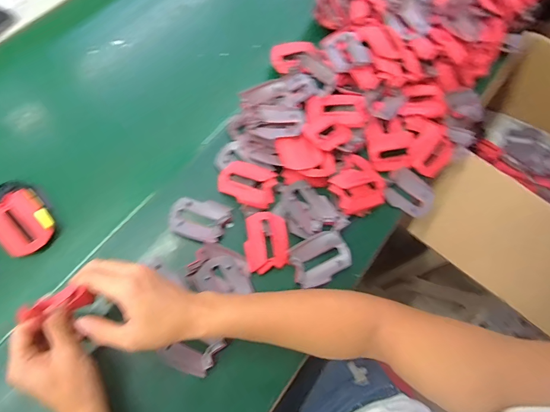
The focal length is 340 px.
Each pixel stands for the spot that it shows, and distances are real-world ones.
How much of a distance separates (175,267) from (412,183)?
369 millimetres

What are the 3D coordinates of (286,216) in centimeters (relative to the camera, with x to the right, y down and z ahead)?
(1.5, 1.5, 48.4)

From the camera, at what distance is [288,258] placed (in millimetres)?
471

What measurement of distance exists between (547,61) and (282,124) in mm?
624

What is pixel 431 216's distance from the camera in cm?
61.0

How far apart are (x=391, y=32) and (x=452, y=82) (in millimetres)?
133

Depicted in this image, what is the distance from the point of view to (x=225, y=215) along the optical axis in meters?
0.477

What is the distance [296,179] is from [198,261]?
0.183 m

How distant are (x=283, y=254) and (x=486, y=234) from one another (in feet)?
1.208

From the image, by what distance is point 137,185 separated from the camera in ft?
3.395

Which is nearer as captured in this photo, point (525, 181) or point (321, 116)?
point (321, 116)

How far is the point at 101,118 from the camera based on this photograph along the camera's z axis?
3.155 feet

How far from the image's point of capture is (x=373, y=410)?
491mm

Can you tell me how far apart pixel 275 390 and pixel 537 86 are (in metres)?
0.853

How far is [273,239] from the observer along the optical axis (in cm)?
47.1

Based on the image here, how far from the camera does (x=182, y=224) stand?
0.466 meters

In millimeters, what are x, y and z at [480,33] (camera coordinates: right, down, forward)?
(353, -299, 626)

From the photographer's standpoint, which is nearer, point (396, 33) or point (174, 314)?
point (174, 314)

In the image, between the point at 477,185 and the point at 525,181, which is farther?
the point at 525,181

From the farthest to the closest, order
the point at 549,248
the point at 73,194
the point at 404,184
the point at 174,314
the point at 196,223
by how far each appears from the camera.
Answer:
1. the point at 73,194
2. the point at 549,248
3. the point at 404,184
4. the point at 196,223
5. the point at 174,314

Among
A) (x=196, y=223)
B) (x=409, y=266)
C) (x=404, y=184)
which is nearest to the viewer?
(x=196, y=223)

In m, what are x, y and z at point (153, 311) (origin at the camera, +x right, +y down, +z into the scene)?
(-0.119, 0.104, 0.327)

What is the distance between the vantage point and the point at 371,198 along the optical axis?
520 mm
